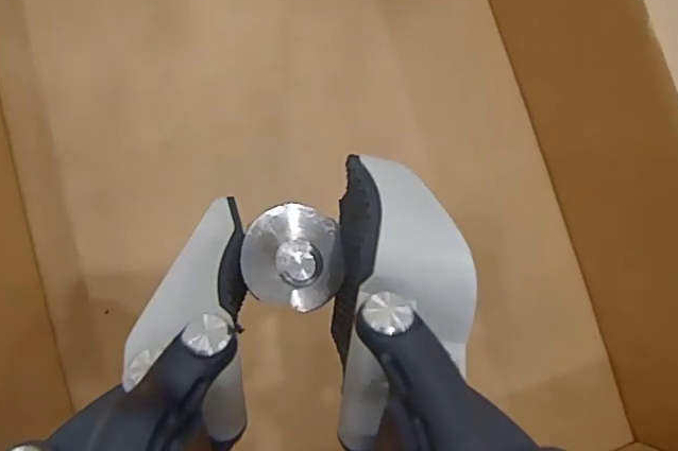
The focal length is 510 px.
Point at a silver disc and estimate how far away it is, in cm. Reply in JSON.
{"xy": [292, 250], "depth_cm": 11.2}
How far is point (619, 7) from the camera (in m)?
0.156
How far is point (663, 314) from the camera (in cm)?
16.8
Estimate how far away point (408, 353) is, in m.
0.083
